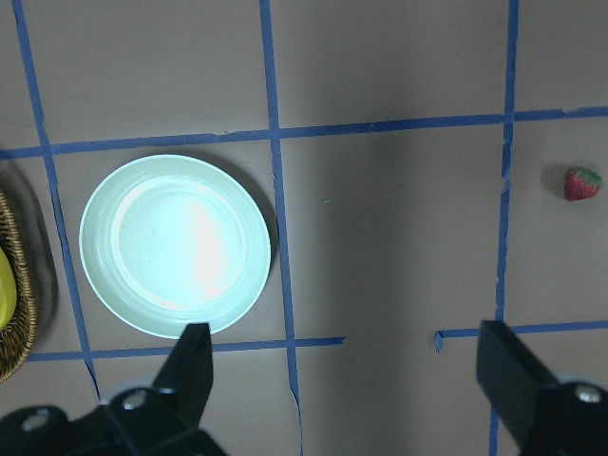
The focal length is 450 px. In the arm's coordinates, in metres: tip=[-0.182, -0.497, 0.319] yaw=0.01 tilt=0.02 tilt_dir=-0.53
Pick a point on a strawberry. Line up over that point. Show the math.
Strawberry: at (583, 184)
Spot straight below the gripper: (325, 198)
Error right in the picture ≈ 0.256 m
Error up in the picture ≈ 0.012 m
Picture right, in the arm's axes = (cos(yaw), sin(yaw)) = (cos(0.01), sin(0.01)) = (1.000, 0.010)
Picture up, in the arm's axes = (-sin(yaw), cos(yaw)) = (-0.010, 1.000)
Move = error right × picture right + error up × picture up = 0.256 × (1.000, 0.010) + 0.012 × (-0.010, 1.000) = (0.256, 0.015) m
Target = tip + move = (-0.182, -0.497) + (0.256, 0.015) = (0.074, -0.482) m
Distance to move = √(0.256² + 0.015²) = 0.256 m
Lined up before the move (within 0.02 m)? 0.256 ≥ 0.02, so no
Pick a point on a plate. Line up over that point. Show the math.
Plate: at (174, 239)
Spot straight below the gripper: (325, 198)
Error right in the picture ≈ -0.161 m
Error up in the picture ≈ -0.040 m
Picture right, in the arm's axes = (cos(yaw), sin(yaw)) = (cos(0.01), sin(0.01)) = (1.000, 0.010)
Picture up, in the arm's axes = (-sin(yaw), cos(yaw)) = (-0.010, 1.000)
Move = error right × picture right + error up × picture up = -0.161 × (1.000, 0.010) + (-0.040) × (-0.010, 1.000) = (-0.161, -0.042) m
Target = tip + move = (-0.182, -0.497) + (-0.161, -0.042) = (-0.343, -0.539) m
Distance to move = √((-0.161)² + (-0.042)²) = 0.166 m
Lined up before the move (within 0.02 m)? 0.166 ≥ 0.02, so no
